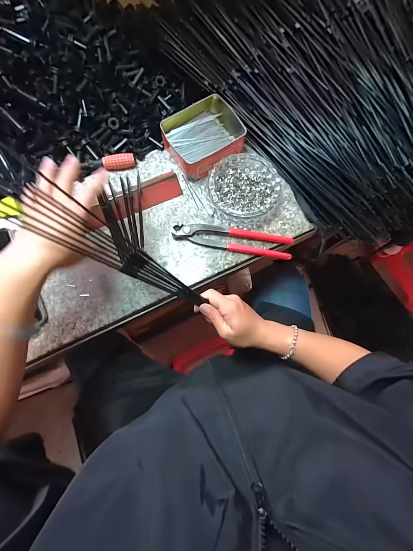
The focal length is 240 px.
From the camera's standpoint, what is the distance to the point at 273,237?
16.05 inches

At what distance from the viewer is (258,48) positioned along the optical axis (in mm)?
425

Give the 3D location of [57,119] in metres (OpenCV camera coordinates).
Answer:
(-0.264, -0.277, 0.430)

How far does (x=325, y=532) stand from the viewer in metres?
0.160

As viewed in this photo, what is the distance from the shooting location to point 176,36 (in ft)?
1.442

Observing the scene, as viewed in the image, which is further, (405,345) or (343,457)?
(405,345)

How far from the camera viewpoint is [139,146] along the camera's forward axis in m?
0.430

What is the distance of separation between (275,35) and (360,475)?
0.617 meters

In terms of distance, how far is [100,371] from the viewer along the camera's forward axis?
48.8 cm

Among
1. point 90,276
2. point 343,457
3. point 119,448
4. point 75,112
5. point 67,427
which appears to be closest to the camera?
point 343,457

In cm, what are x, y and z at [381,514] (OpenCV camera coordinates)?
(11.8, 16.0, 16.3)

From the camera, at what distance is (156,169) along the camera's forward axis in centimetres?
44.2

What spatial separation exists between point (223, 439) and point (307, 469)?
3.00 inches

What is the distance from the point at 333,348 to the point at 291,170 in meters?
0.302

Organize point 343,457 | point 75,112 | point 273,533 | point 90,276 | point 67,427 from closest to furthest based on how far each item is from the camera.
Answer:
point 273,533 → point 343,457 → point 90,276 → point 75,112 → point 67,427

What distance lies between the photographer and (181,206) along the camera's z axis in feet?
1.394

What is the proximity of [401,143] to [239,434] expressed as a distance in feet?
1.579

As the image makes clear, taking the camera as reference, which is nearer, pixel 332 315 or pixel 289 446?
pixel 289 446

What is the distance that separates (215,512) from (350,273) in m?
1.253

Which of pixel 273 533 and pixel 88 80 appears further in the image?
pixel 88 80

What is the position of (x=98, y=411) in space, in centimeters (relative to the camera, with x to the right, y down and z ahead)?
(-21.2, 26.8, 47.6)

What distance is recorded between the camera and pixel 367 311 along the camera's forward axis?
118.8 centimetres

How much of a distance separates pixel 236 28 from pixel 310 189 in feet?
1.054
